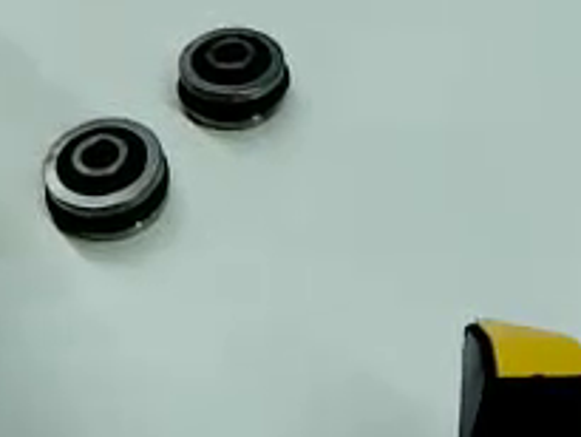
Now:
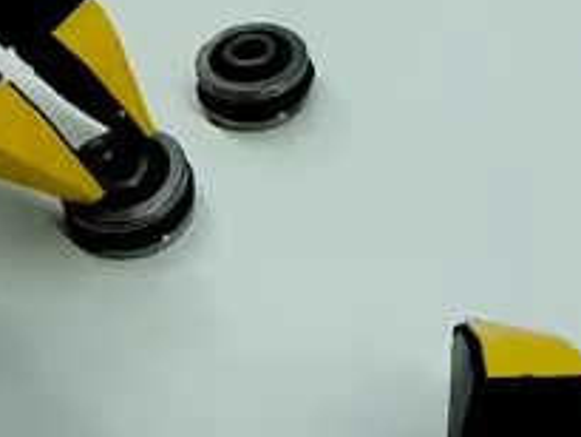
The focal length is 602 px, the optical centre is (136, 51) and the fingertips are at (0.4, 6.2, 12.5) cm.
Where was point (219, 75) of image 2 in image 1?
[200, 75]
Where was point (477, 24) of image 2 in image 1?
[453, 44]
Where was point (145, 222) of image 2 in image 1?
[121, 209]
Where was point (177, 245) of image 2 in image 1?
[152, 232]
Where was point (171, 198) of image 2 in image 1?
[147, 187]
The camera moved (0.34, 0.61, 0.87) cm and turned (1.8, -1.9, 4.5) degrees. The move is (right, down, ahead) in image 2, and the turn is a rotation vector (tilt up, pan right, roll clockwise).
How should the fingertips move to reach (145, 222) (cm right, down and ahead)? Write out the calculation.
Match in image 1: (121, 209)
Lens distortion: too large to triangulate
Depth ≈ 17.2 cm
Right of the camera = (x − centre x) × depth ÷ focal length = (145 − 136) × 17.2 ÷ 602 = 0.3 cm
Down from the camera = (y − centre y) × depth ÷ focal length = (222 − 51) × 17.2 ÷ 602 = 4.9 cm
From the fingertips = (right, down, depth) − fingertips = (0.3, 4.9, 17.2) − (0.4, 6.2, 12.5) = (-0.1, -1.3, 4.7) cm
Would the fingertips close on that exact spot? no
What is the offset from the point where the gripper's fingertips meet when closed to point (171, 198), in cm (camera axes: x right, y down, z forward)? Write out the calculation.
Match in image 1: (147, 187)
Lens distortion: small
With the camera's turn undone = (147, 187) rotated by (-1.8, 1.9, -4.5) degrees = (179, 205)
Disparity in x = 179 − 171 = 8 px, too small to triangulate
Depth ≈ 17.6 cm
Right of the camera = (x − centre x) × depth ÷ focal length = (171 − 136) × 17.6 ÷ 602 = 1.0 cm
Down from the camera = (y − centre y) × depth ÷ focal length = (198 − 51) × 17.6 ÷ 602 = 4.3 cm
From the fingertips = (right, down, depth) − fingertips = (1.0, 4.3, 17.6) − (0.4, 6.2, 12.5) = (0.6, -1.9, 5.1) cm
Would the fingertips close on that exact spot? no
